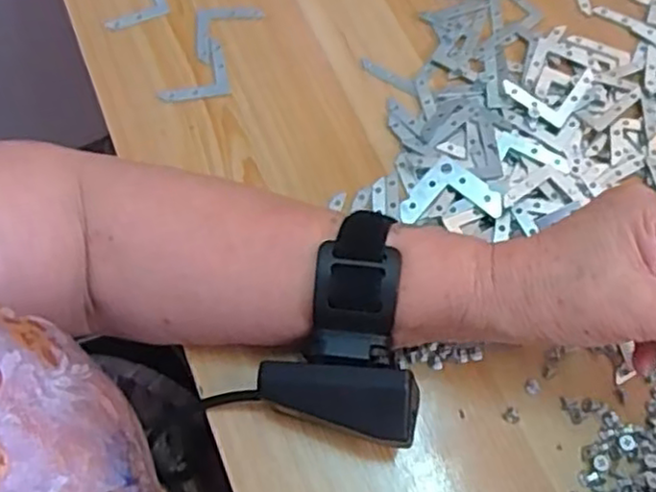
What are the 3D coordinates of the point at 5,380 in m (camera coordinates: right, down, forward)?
(-0.094, 0.039, 0.204)

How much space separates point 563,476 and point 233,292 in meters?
0.179

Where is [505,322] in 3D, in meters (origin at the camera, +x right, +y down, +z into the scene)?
(0.073, 0.031, 0.285)

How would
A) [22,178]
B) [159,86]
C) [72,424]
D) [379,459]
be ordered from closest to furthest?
1. [72,424]
2. [22,178]
3. [379,459]
4. [159,86]

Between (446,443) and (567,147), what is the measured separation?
183mm

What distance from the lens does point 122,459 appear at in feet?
0.737

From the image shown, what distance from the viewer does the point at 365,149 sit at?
0.395 m

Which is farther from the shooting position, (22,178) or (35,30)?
(35,30)

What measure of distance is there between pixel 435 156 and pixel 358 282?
0.422 feet

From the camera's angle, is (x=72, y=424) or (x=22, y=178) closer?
(x=72, y=424)

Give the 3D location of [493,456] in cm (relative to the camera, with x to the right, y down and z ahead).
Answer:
(8.0, 10.1, 33.5)

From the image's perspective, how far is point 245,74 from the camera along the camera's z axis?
41.4 cm

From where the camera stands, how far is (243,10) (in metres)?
0.432

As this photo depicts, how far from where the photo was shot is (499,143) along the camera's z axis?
0.394m

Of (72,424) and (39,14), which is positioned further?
(39,14)

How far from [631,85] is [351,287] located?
24.7 centimetres

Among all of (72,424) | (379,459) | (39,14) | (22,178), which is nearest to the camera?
(72,424)

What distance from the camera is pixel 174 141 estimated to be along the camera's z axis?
0.398 metres

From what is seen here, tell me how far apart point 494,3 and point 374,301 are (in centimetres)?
25.6

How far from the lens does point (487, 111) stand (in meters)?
0.407

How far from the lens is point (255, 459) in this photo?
331 mm

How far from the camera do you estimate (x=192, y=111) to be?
404 mm
